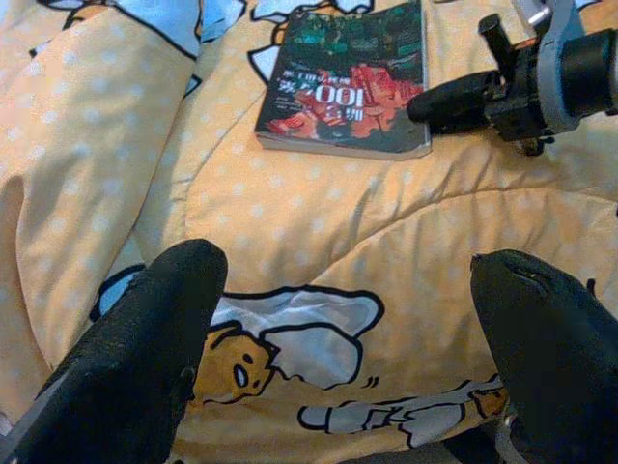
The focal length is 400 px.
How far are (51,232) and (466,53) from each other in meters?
0.358

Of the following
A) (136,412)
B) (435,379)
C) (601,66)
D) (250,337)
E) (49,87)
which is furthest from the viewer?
(435,379)

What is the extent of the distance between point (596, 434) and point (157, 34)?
37.1cm

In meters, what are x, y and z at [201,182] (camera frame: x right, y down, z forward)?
(-0.087, -0.039, 0.307)

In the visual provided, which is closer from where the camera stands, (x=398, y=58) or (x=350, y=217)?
(x=350, y=217)

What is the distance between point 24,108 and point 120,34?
89 mm

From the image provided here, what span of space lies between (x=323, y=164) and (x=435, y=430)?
0.438 m

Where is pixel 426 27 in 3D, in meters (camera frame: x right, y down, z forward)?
(0.110, -0.201, 0.386)

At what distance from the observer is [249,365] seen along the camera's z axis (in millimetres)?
347

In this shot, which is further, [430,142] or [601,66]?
[430,142]

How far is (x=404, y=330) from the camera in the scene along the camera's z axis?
334 millimetres

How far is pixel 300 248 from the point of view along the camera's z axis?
0.292m

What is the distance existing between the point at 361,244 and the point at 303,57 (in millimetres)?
199

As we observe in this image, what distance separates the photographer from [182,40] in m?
0.362

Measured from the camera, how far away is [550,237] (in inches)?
12.18

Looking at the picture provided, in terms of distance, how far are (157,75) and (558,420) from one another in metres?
0.343

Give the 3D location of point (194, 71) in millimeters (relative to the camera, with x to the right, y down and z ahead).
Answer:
(-115, -157, 382)

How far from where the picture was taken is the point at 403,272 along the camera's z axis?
11.97 inches

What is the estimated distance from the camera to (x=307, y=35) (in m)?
0.398

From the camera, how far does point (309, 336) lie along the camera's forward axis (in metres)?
0.329

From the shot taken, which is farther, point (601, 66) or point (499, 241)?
point (499, 241)

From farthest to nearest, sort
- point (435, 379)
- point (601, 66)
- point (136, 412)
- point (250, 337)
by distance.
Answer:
point (435, 379) → point (250, 337) → point (601, 66) → point (136, 412)

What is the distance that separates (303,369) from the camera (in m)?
0.366
